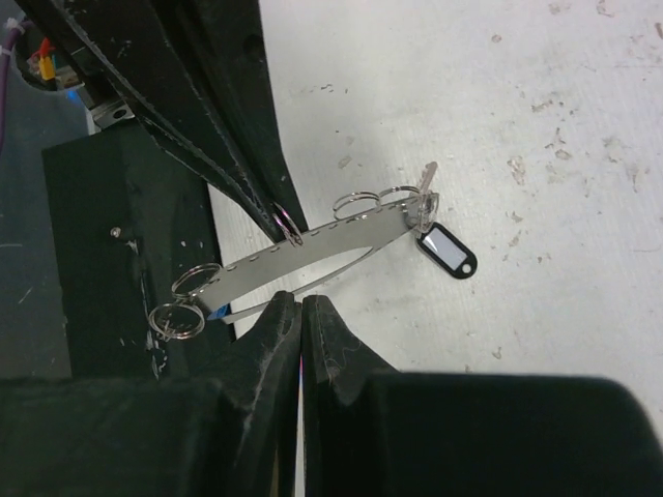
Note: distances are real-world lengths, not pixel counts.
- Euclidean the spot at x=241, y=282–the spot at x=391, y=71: 0.234 m
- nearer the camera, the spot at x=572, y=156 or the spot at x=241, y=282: the spot at x=241, y=282
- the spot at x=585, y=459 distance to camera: 0.032 m
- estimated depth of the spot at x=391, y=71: 0.344 m
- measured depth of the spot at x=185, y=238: 0.347 m
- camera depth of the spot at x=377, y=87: 0.344 m
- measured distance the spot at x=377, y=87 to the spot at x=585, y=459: 0.342 m
